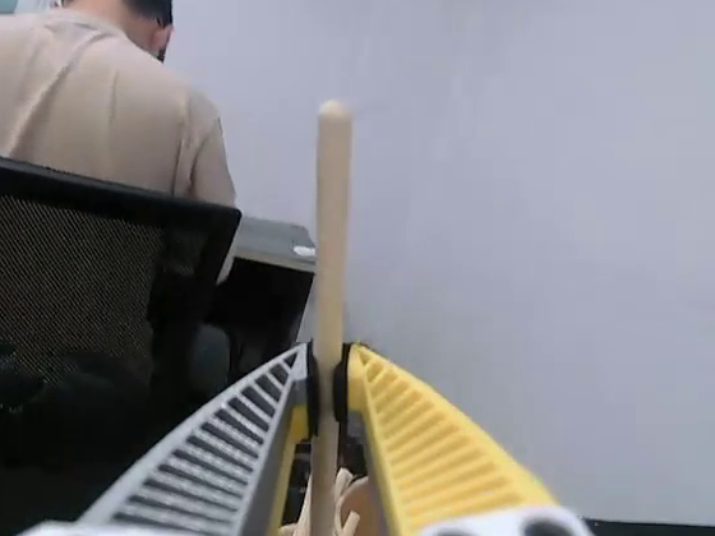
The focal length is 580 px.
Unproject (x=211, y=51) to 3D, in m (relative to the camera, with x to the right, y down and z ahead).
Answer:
(-0.378, -0.560, 1.492)

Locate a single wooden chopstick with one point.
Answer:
[330, 236]

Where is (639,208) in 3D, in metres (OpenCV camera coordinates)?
(0.452, -0.095, 0.934)

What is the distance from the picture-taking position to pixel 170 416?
674mm

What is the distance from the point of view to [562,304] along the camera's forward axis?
1.021m

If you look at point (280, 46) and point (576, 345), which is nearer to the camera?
point (576, 345)

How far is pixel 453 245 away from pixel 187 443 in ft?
4.069

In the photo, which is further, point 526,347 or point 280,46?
point 280,46

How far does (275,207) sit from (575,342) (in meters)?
0.900

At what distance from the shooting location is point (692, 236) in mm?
851

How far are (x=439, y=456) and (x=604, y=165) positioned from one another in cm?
102.7

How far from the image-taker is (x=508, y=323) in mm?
1116

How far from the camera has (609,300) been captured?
94.5cm

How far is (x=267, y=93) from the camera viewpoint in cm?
155.5

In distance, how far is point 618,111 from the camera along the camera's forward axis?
1.008m

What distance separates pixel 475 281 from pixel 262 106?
0.764m

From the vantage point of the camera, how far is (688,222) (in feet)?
2.825
